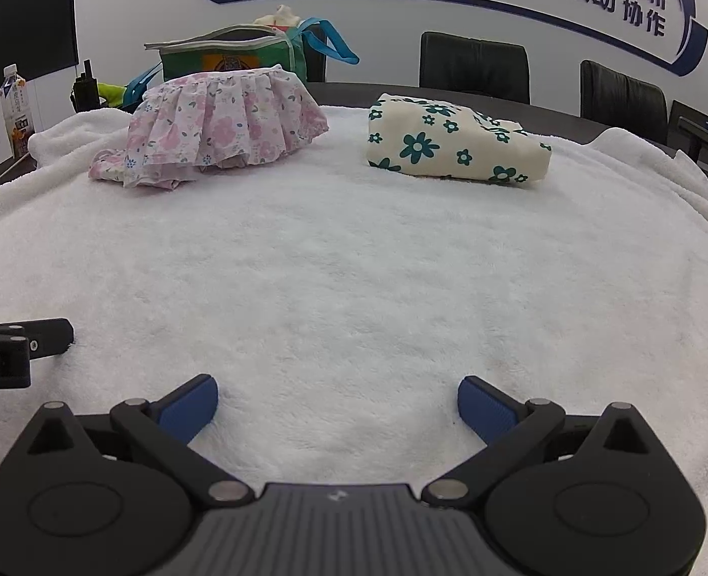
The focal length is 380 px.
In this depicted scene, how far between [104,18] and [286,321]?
2949 millimetres

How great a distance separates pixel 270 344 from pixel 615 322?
0.20 meters

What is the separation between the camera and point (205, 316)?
185mm

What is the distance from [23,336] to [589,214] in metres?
0.42

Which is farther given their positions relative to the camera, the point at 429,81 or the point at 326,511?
the point at 429,81

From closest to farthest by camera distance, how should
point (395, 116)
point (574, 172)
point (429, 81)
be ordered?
point (395, 116)
point (574, 172)
point (429, 81)

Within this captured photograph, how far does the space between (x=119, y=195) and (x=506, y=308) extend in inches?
13.62

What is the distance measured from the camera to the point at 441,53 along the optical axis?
1.34m

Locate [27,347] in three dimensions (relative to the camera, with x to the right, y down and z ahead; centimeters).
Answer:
(-14.3, 2.6, 11.7)

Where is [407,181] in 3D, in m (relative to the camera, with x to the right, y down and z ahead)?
(0.048, -0.094, 0.325)

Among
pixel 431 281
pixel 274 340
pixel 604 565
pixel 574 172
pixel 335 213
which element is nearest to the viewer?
pixel 604 565

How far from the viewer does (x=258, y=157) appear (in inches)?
13.40

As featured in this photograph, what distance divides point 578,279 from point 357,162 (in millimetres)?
233

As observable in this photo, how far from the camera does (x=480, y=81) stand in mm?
1333

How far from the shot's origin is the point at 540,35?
1869 mm

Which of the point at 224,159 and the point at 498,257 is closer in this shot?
the point at 498,257

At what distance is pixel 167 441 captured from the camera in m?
0.07

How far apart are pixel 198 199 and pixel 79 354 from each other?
6.92 inches

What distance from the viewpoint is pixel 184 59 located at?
556 mm

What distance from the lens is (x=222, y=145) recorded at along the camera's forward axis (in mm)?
315

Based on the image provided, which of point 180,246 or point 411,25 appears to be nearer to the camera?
point 180,246

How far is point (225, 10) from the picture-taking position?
1.95 meters

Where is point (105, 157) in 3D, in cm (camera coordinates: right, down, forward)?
(-28.4, -15.1, 34.4)
